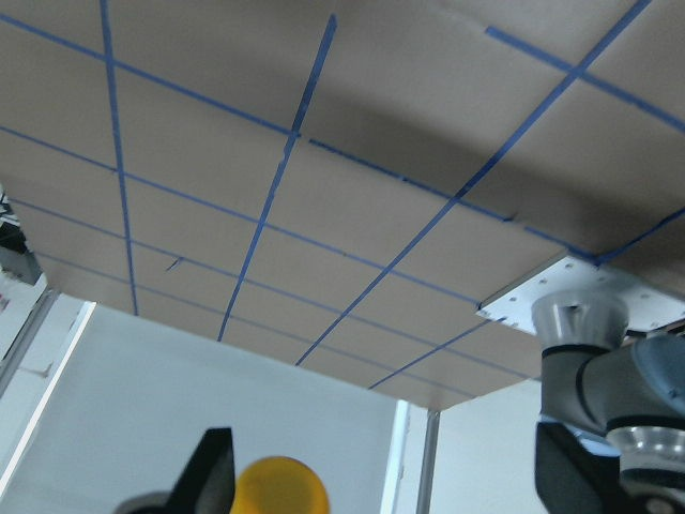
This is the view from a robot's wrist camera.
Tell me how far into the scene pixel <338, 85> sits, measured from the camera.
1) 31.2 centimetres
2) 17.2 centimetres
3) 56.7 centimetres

3

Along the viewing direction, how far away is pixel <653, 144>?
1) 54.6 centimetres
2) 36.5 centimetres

1

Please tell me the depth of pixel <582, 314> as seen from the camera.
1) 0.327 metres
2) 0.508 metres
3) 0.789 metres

3

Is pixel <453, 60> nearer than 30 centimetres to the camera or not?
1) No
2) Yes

1

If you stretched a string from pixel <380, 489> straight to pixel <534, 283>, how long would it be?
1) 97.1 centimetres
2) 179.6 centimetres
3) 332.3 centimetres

2

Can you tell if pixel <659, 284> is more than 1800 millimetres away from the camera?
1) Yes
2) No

2

